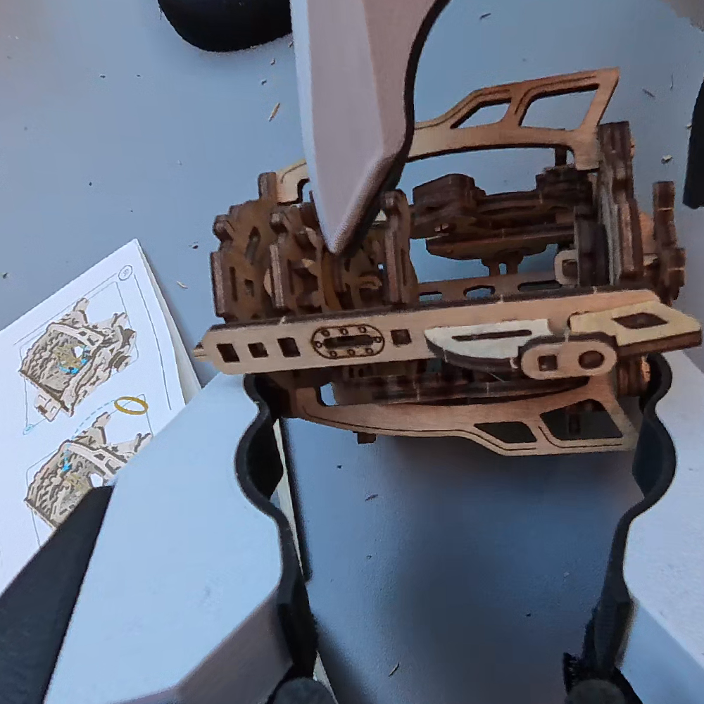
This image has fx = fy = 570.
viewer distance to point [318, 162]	0.104 metres.
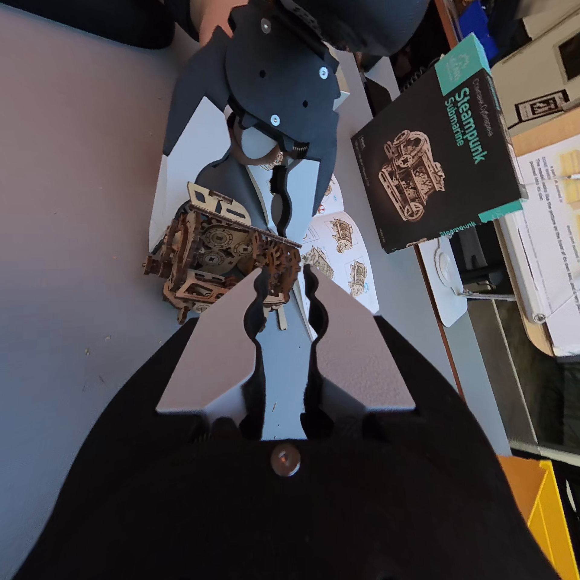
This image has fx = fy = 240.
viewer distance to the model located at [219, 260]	0.189 metres.
